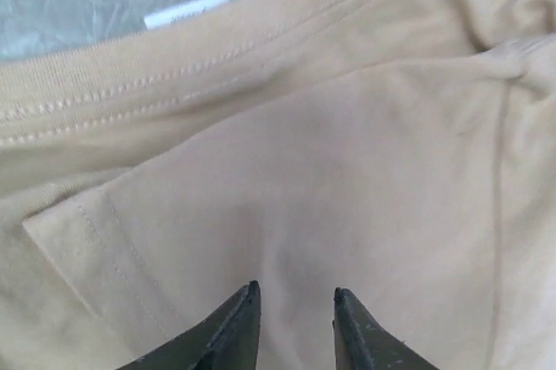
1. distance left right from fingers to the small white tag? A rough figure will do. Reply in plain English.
It comes to 41 mm to the left.
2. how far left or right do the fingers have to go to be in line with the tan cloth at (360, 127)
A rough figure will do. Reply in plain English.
It's 23 mm to the right.
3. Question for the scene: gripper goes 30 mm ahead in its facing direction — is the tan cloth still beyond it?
yes
